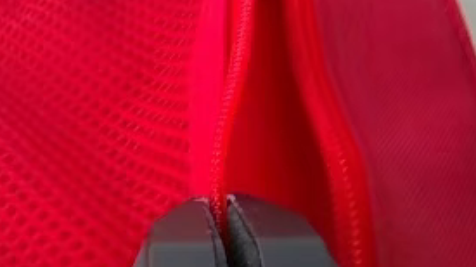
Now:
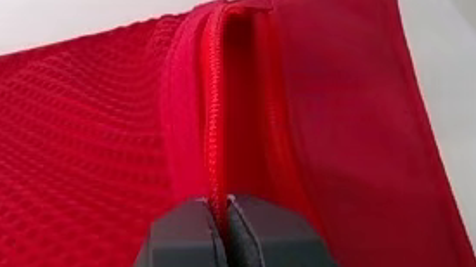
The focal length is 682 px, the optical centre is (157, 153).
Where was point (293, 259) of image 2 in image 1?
on the gripper
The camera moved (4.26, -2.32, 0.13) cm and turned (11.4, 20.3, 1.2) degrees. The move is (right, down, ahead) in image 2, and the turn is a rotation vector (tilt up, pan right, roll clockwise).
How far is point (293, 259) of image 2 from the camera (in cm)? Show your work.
Same point in image 1: it moves with the camera, so can't triangulate
Depth ~ 7.4 cm
